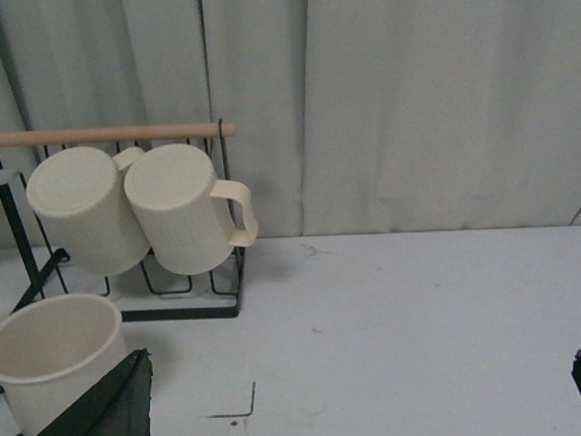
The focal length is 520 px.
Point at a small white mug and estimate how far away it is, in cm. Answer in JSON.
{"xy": [75, 189], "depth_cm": 42.3}
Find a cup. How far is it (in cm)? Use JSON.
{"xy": [52, 350], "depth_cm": 41.6}
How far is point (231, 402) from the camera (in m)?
0.429
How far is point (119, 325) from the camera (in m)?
0.379
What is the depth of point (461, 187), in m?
0.609
